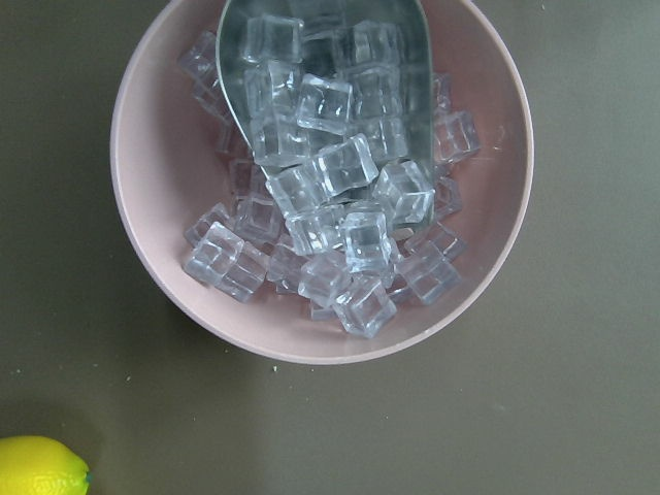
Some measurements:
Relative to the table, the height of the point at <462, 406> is 0 mm.
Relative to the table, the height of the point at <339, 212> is 84 mm.
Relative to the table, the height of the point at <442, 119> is 52 mm.
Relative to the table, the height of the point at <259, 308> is 55 mm.
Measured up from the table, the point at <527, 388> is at 0 mm.
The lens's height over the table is 325 mm.
